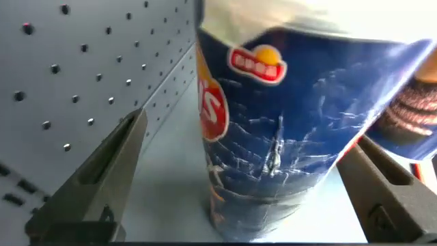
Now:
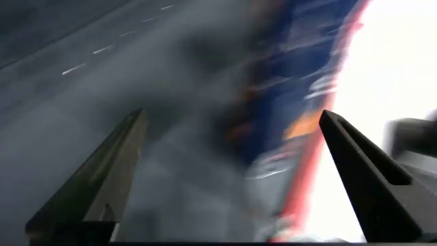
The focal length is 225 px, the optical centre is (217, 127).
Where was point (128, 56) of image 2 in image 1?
[158, 164]
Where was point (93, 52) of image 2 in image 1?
hidden
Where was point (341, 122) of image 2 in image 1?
on the gripper
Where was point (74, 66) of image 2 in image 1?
hidden
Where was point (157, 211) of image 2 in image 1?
out of view
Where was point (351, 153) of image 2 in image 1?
on the gripper
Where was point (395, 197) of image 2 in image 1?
on the gripper
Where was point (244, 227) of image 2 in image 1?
out of view
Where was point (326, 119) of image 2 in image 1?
on the gripper
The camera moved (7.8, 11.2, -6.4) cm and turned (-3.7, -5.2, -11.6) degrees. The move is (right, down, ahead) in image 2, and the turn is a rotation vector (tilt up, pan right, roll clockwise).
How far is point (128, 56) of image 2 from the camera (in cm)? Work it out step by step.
Match in image 1: (158, 164)
Lens distortion: small
With the camera's turn undone = (158, 164) rotated by (3.7, 5.2, 11.6) degrees = (175, 138)
Parallax in y = 138 - 56 = 82 px
Pixels from centre = 138 - 127 = 11 px
Depth = (focal length * move down - pixels from centre * move ahead) / parallax = (225 * 11.2 - 11 * (-6.4)) / 82 = (2520 - (-70.4)) / 82 = 2590.4 / 82 = 31.6 cm
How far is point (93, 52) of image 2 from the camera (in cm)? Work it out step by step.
Match in image 1: hidden, so can't triangulate
Depth by eye ≈ 28.8 cm
